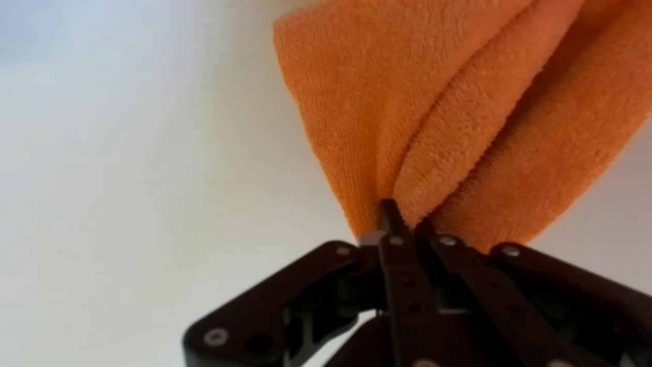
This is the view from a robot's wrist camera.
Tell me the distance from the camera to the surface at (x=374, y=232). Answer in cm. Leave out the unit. 14.6
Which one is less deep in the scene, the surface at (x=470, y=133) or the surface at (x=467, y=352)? surface at (x=467, y=352)
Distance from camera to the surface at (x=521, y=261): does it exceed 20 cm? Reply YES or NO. NO
